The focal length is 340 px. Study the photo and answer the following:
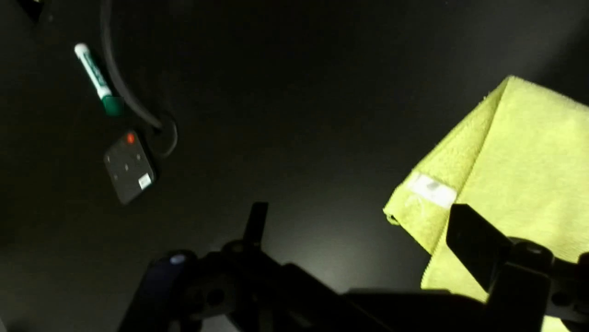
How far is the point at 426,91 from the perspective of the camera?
0.304 meters

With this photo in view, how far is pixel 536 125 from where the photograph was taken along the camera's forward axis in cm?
26.0

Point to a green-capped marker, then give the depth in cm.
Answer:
(95, 74), 50.7 cm

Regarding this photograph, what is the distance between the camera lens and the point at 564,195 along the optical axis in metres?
0.257

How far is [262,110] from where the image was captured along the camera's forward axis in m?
0.386

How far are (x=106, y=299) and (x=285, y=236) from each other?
0.360 metres

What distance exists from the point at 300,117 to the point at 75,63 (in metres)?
0.417

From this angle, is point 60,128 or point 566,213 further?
point 60,128

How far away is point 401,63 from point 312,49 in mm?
93

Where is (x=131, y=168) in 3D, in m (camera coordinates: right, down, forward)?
(-0.238, 0.001, 0.488)

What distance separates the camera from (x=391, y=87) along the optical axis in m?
0.318

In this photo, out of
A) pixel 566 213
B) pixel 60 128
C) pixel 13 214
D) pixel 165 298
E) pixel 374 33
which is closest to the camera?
pixel 165 298

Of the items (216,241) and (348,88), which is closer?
(348,88)

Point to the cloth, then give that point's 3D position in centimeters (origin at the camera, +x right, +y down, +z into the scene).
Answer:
(529, 175), at (18.2, 0.6, 26.4)

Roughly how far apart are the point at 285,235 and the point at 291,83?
17.0 centimetres

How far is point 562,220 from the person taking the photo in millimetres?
258

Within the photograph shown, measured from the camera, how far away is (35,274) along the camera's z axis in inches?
25.22

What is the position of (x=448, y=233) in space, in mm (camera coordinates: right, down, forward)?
(73, 31, 161)

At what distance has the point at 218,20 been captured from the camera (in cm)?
40.5
